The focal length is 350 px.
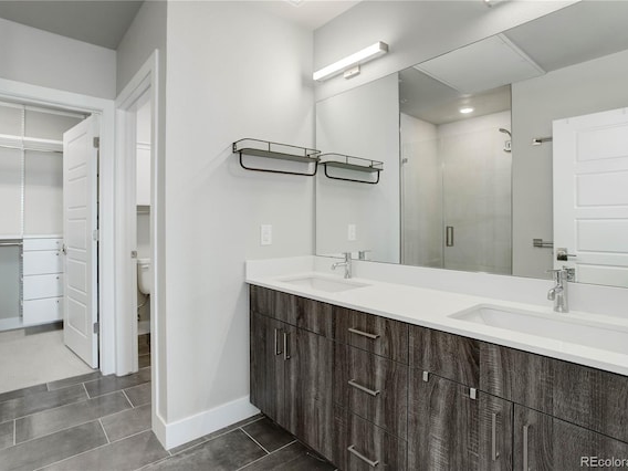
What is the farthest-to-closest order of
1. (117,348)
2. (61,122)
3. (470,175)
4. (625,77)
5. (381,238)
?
(61,122), (117,348), (381,238), (470,175), (625,77)

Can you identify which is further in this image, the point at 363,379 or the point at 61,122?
the point at 61,122

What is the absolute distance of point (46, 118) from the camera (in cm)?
402

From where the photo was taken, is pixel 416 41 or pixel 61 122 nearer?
pixel 416 41

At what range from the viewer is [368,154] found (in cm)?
229

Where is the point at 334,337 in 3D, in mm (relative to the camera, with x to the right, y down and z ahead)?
(92, 473, 1637)

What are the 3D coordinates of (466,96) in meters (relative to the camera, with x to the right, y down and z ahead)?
(0.75, -0.69, 1.79)

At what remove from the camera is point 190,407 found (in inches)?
77.0

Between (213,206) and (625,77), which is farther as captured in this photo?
(213,206)

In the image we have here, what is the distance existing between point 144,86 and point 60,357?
8.39 ft

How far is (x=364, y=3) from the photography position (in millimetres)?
2228

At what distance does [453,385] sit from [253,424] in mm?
1415

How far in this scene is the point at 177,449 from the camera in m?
1.86

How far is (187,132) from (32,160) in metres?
3.27

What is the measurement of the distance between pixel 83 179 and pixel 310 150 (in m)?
1.93

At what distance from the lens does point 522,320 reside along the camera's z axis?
145 cm

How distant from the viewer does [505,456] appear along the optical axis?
109 centimetres

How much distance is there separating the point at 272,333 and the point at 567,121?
1709 mm

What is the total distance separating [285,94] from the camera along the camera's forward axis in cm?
242

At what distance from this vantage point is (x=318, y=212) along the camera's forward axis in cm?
255

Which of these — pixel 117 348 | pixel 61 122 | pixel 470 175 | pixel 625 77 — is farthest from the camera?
pixel 61 122

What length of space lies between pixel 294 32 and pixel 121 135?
1538 millimetres

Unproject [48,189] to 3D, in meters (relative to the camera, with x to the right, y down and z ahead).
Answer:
(-3.16, -0.54, 4.04)
